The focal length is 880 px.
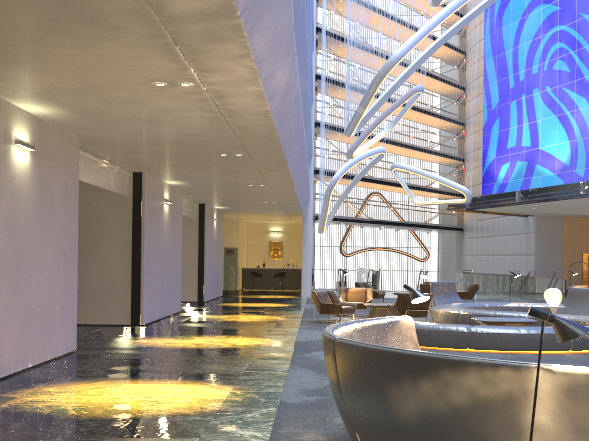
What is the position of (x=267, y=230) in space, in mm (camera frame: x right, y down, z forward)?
(-1456, 572, 47474)

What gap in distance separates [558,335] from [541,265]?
4706 centimetres

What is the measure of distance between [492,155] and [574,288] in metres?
26.3

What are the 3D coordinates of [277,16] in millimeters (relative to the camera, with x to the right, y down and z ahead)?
(-167, -1999, 8790)

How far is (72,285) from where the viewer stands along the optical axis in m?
14.1

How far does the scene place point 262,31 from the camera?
27.6ft

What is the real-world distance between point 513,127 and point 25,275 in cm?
3420

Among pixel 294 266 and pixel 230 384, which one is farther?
pixel 294 266

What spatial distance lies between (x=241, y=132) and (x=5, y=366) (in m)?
4.89

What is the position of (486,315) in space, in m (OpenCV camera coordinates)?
(4.27, 2.12, 19.42)

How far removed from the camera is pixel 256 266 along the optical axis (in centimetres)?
4742

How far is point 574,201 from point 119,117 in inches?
1153

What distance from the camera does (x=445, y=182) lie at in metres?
42.3

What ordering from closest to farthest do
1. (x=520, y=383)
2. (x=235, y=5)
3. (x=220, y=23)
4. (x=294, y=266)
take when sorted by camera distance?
(x=520, y=383) < (x=235, y=5) < (x=220, y=23) < (x=294, y=266)

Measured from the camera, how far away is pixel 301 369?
12.1 metres

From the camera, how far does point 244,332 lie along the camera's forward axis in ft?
60.1

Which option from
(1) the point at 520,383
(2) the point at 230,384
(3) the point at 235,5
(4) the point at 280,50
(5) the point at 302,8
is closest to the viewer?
(1) the point at 520,383

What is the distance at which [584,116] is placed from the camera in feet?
121

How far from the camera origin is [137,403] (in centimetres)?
925

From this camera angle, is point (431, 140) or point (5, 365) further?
point (431, 140)

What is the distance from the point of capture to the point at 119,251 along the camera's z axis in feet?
65.1

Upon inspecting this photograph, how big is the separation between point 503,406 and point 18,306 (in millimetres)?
8380
